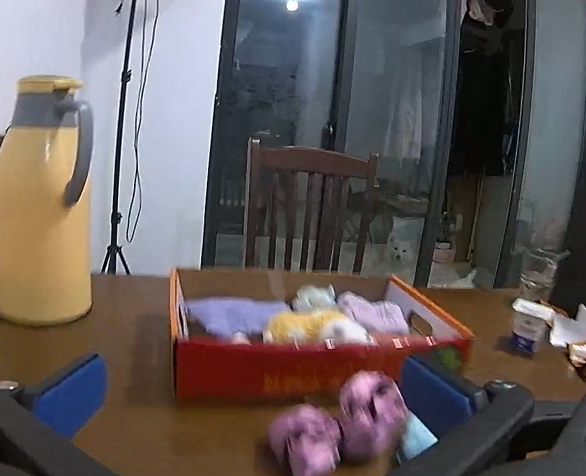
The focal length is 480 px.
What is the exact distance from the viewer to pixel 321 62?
2.20 meters

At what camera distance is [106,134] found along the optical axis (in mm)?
1900

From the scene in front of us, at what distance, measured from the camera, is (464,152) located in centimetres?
280.2

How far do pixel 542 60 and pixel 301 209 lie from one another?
6.240 feet

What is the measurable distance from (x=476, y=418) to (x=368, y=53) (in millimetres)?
2375

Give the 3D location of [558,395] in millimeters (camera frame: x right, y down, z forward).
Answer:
(345, 200, 523)

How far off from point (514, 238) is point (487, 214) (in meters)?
0.32

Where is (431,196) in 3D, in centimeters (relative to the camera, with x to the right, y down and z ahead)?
(72.6, -21.8, 242.7)

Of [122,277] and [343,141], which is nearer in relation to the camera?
[122,277]

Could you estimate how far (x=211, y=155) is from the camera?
212.1 cm

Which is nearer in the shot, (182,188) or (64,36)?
(64,36)

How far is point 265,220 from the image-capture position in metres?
1.57

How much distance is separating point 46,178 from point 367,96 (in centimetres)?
200.1

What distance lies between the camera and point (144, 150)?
1.97 m

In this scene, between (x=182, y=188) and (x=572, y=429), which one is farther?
(x=182, y=188)

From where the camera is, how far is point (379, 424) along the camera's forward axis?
38.6cm

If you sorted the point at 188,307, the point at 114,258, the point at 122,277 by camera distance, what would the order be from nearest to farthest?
the point at 188,307
the point at 122,277
the point at 114,258

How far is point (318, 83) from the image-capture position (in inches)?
87.37

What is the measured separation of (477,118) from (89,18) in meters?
2.25

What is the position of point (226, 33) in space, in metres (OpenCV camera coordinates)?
(-0.288, -0.930, 2.012)

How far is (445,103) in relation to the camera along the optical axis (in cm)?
231.8

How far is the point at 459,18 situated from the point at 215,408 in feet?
7.92

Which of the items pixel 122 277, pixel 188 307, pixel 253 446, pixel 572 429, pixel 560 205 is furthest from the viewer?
pixel 560 205
